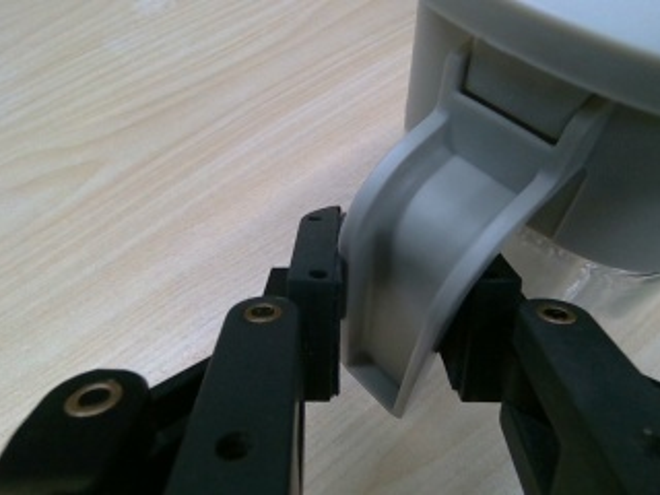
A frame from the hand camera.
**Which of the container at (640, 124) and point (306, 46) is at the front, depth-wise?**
The container at (640, 124)

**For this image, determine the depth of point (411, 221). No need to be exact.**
About 8 centimeters

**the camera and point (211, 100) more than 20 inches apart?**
No

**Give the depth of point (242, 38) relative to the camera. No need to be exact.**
About 24 centimeters

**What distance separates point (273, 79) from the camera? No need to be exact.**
About 22 centimeters

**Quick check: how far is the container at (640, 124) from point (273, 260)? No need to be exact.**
About 13 centimeters

